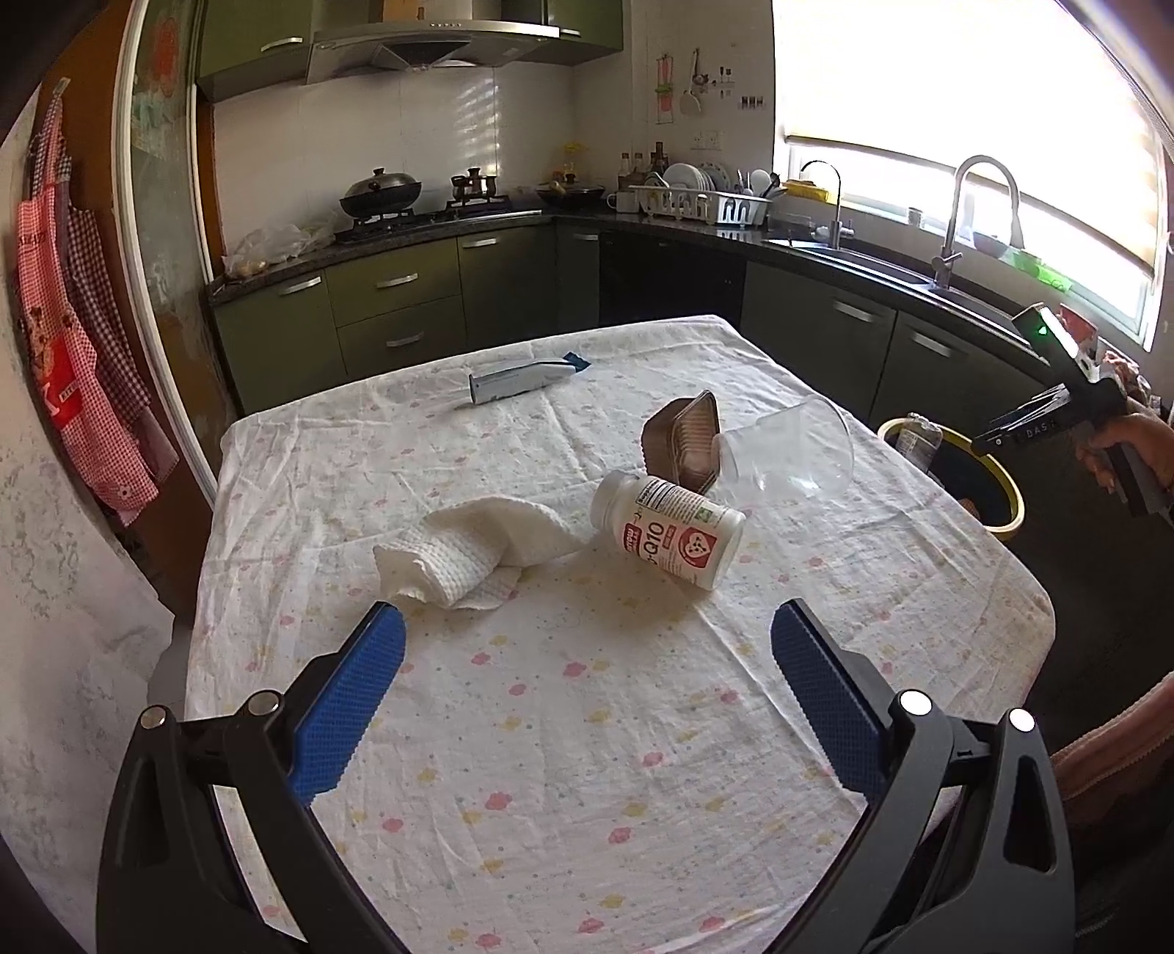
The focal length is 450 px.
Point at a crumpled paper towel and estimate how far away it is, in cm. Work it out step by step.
Position in the image: (478, 551)
Edge pixels: (467, 500), (498, 606)
Apparent size = √((498 - 467)² + (606 - 500)²) = 110 px
Real size ≈ 6.1 cm
Depth = focal length · real size / apparent size = 450 · 6.1 / 110 = 25.0 cm
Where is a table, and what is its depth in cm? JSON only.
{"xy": [588, 771], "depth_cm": 16.8}
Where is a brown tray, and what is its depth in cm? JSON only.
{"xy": [683, 437], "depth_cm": 28.2}
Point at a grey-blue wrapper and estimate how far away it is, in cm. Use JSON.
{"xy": [522, 379], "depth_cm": 42.6}
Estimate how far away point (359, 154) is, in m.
1.315
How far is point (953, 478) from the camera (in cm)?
48.1
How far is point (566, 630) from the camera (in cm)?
22.7
